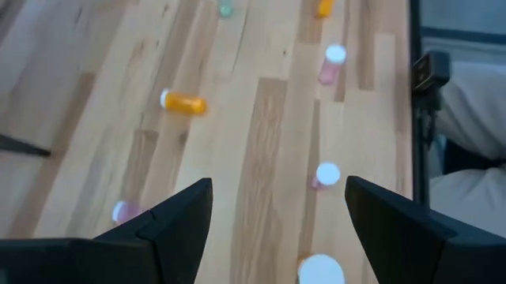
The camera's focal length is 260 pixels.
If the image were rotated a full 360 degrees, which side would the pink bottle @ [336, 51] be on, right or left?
right
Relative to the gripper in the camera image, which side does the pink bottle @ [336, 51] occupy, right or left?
right
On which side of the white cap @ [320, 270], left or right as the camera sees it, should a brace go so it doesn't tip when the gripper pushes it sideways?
right
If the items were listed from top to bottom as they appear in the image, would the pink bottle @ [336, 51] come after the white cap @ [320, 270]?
no
